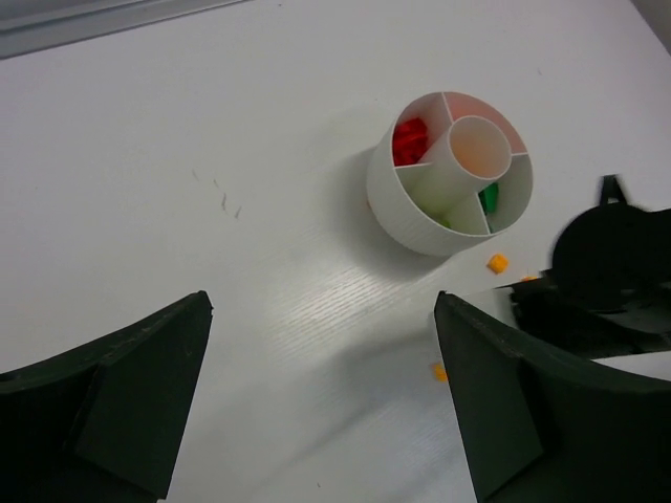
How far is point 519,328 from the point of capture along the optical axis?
0.293 metres

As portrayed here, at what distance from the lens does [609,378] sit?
0.070 metres

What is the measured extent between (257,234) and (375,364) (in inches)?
6.73

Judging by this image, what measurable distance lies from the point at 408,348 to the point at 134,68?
1.306ft

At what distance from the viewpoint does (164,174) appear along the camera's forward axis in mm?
395

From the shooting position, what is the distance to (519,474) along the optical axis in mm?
82

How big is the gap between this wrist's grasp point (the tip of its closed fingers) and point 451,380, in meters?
0.052

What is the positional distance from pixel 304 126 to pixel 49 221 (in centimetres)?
26.0

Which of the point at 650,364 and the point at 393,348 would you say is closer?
the point at 393,348

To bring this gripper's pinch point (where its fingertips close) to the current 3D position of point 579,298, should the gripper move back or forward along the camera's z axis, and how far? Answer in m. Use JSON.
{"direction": "forward", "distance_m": 0.057}

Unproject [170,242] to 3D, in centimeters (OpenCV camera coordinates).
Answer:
(-15.6, -0.9, 37.9)

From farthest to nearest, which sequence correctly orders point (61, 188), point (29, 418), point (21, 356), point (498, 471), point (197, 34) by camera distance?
point (197, 34)
point (61, 188)
point (21, 356)
point (498, 471)
point (29, 418)

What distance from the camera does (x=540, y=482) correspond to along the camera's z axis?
0.247 ft

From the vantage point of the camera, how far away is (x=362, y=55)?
19.52 inches

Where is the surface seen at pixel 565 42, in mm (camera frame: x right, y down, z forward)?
(334, -310, 600)

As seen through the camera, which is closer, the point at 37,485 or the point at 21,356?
the point at 37,485

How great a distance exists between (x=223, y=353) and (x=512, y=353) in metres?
0.318

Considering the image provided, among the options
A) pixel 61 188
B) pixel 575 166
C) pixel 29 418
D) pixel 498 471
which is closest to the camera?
pixel 29 418

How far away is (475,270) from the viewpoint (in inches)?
17.91

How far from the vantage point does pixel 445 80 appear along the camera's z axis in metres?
0.519

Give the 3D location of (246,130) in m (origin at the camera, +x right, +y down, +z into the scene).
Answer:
(-0.097, -0.127, 0.430)

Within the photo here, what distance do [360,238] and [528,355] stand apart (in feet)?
1.135

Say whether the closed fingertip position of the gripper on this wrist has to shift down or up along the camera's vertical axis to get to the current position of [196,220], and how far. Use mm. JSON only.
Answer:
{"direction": "up", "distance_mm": 48}

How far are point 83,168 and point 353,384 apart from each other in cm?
32.2

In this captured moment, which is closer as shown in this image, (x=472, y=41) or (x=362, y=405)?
(x=362, y=405)

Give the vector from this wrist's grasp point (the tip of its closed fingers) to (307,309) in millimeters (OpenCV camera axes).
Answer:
(-24, 37, 246)

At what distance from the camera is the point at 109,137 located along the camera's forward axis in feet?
1.283
